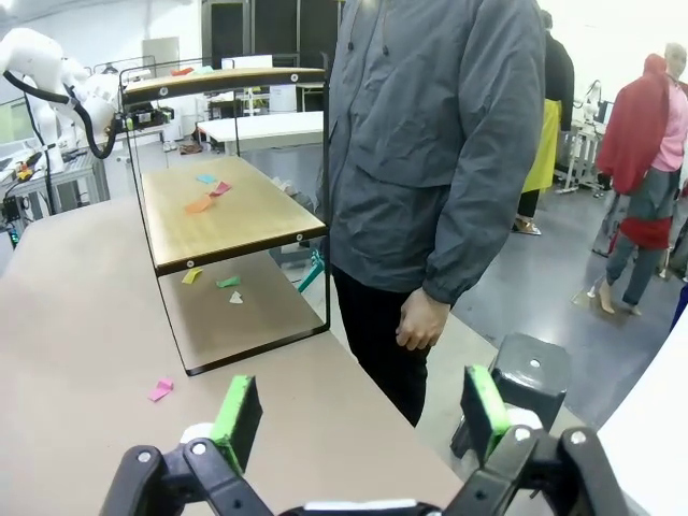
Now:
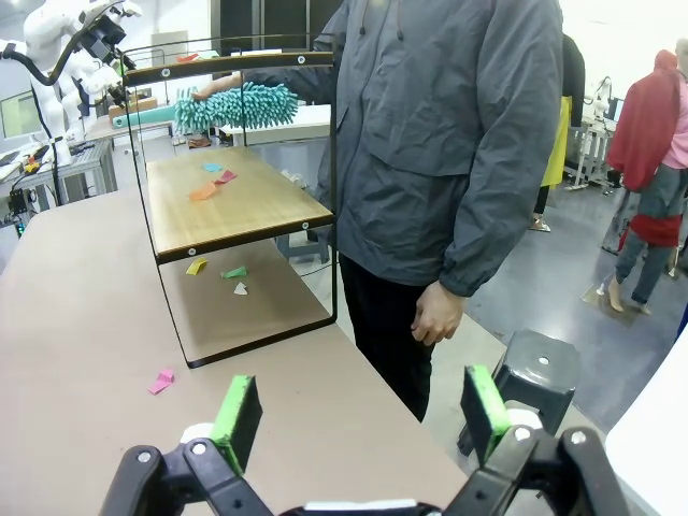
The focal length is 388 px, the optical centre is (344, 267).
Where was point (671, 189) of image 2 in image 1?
[660, 192]
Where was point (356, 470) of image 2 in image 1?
[351, 472]
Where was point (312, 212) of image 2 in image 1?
[305, 223]
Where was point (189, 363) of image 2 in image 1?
[188, 371]
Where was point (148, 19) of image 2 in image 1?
[139, 25]
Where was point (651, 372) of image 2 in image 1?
[643, 373]
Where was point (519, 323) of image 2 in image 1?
[510, 326]
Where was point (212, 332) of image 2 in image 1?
[210, 341]
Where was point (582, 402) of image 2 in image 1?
[574, 404]
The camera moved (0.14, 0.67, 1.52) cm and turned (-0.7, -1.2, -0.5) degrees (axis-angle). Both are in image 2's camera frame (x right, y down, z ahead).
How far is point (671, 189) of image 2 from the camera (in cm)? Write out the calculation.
Same point in image 1: (660, 192)
Lens distortion: too large to triangulate
Depth by eye ≈ 141.0 cm
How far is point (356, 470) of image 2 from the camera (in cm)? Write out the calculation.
Same point in image 1: (351, 472)
Lens distortion: too large to triangulate
Depth by eye ≈ 33.9 cm
